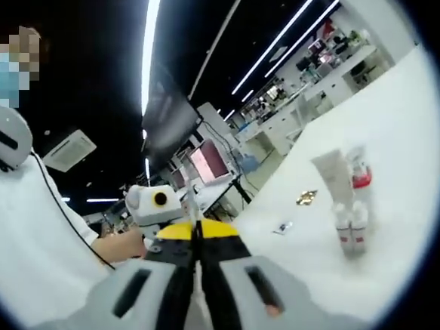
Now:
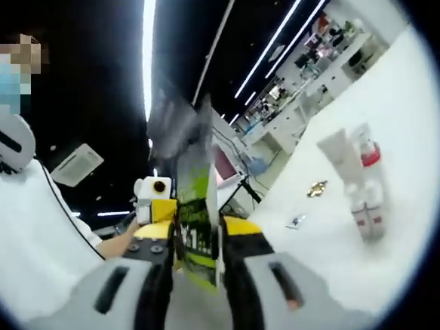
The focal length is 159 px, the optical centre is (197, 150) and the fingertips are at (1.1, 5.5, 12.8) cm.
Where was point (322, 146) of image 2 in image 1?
[315, 162]
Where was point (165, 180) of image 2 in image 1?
[167, 190]
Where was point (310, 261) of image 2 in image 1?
[293, 268]
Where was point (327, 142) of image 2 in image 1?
[321, 159]
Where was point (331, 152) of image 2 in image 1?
[323, 169]
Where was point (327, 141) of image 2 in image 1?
[320, 159]
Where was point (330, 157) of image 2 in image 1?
[322, 173]
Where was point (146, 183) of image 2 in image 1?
[145, 194]
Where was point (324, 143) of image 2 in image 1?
[317, 160]
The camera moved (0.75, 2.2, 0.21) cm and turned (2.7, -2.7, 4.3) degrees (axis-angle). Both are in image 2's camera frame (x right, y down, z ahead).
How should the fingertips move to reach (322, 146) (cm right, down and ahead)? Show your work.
Match in image 1: (315, 162)
Lens distortion: too large to triangulate
Estimated depth ≈ 19.0 cm
Right of the camera ≈ 19.4 cm
Down from the camera ≈ -0.6 cm
From the fingertips = (right, down, depth) − fingertips = (19.4, -0.6, 19.0) − (1.1, 5.5, 12.8) = (18.3, -6.1, 6.2) cm
Would the fingertips close on that exact spot? no
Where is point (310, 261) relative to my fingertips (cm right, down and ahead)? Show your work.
Match in image 1: (293, 268)
Lens distortion: too large to triangulate
Estimated depth ≈ 18.7 cm
Right of the camera ≈ 21.7 cm
Down from the camera ≈ 21.4 cm
From the fingertips = (right, down, depth) − fingertips = (21.7, 21.4, 18.7) − (1.1, 5.5, 12.8) = (20.6, 15.9, 5.9) cm
Would the fingertips close on that exact spot? no
